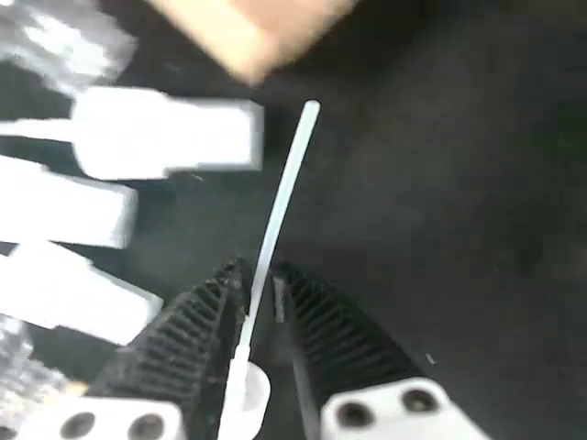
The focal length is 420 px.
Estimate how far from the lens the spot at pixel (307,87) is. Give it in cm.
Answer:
Maybe 11.7 centimetres.
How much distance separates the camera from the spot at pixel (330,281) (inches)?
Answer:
It's roughly 5.4 inches from the lens.
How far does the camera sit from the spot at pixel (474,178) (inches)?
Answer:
That's 5.0 inches.
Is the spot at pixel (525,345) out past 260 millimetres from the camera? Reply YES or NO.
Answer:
NO
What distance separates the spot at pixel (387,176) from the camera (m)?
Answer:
I'd say 0.126 metres.
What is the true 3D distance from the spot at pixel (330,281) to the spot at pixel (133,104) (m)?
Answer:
Best guess: 0.080 metres.
